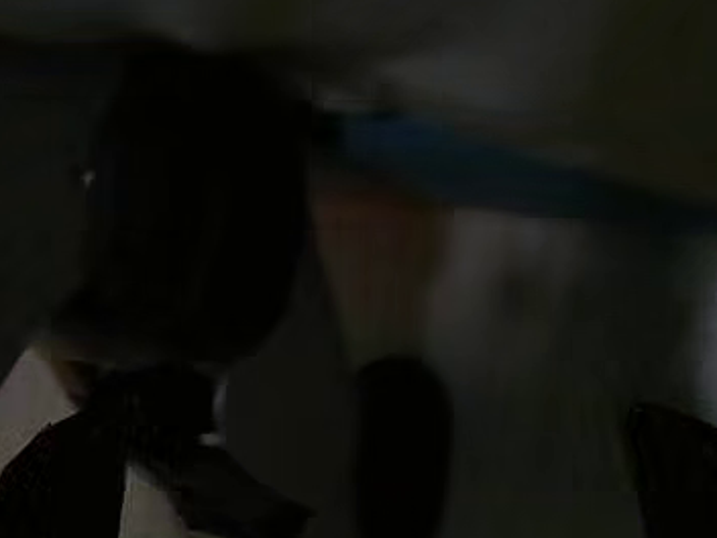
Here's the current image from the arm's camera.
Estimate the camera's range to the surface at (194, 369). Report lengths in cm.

22.8 centimeters.

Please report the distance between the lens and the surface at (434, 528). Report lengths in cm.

50.5 centimeters.

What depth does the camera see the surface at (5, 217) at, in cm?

14.9 centimeters.

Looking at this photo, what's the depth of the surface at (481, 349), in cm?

51.3 centimeters.

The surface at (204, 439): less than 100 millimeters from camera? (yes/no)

No.

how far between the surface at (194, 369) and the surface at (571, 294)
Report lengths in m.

0.323 meters.

